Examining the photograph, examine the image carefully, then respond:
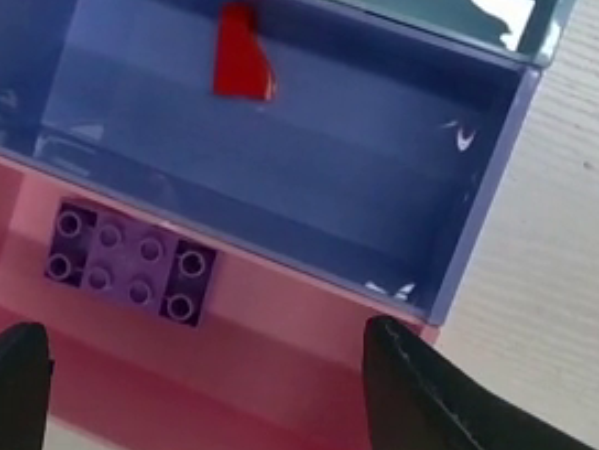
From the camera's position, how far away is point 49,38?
0.312 meters

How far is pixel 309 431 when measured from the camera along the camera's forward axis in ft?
1.061

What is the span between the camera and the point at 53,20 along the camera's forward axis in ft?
1.013

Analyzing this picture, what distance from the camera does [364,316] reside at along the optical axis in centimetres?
31.7

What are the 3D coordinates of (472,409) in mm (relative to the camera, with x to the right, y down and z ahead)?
(20, 21, 101)

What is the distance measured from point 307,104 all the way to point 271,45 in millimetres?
25

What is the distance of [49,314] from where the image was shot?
336 millimetres

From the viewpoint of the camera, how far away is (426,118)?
0.306 m

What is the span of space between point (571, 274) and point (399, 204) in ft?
0.207

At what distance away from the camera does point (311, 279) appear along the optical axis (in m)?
0.249

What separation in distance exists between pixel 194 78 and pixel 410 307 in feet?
0.414

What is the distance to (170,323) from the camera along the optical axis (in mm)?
329

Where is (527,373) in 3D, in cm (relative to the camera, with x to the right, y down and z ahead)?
(7.9, 5.2, 31.1)

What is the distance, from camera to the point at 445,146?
0.306 m

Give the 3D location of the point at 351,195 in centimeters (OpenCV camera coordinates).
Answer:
(1.8, -1.0, 31.2)

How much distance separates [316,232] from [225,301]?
44 millimetres

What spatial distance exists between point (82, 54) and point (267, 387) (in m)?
0.143
